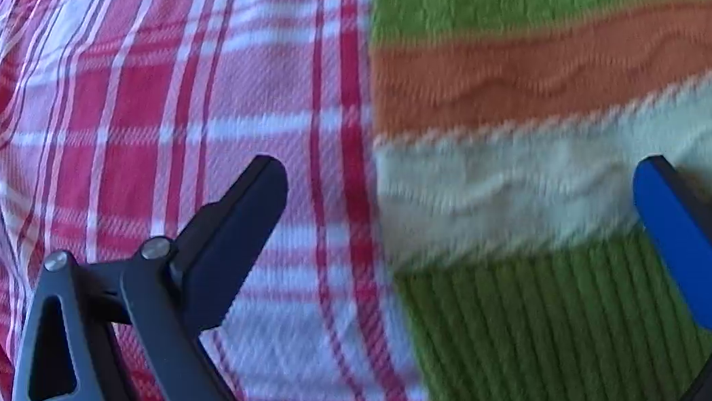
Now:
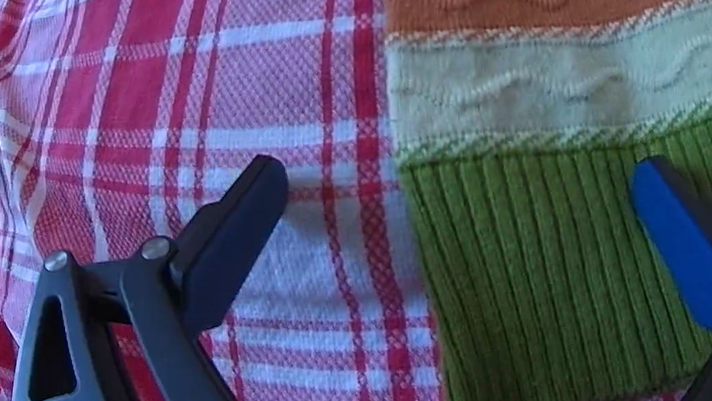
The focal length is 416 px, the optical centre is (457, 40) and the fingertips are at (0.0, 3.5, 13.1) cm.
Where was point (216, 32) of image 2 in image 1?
[204, 122]
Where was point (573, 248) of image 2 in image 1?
[567, 348]
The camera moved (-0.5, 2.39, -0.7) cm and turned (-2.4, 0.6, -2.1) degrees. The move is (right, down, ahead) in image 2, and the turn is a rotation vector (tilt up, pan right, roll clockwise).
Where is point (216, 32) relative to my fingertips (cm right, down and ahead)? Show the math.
Match in image 1: (204, 122)
Lens distortion: too large to triangulate
Depth by eye ≈ 13.7 cm
Right of the camera ≈ -9.0 cm
Down from the camera ≈ -0.3 cm
From the fingertips = (right, down, depth) − fingertips = (-9.0, -0.3, 13.7) − (0.0, 3.5, 13.1) = (-9.0, -3.8, 0.6) cm
Between the fingers? no
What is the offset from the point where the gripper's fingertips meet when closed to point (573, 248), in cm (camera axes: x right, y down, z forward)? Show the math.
Match in image 1: (567, 348)
Lens distortion: too large to triangulate
Depth by eye ≈ 9.4 cm
Right of the camera ≈ 3.0 cm
Down from the camera ≈ 5.3 cm
From the fingertips = (right, down, depth) − fingertips = (3.0, 5.3, 9.4) − (0.0, 3.5, 13.1) = (3.0, 1.8, -3.7) cm
Between the fingers? maybe
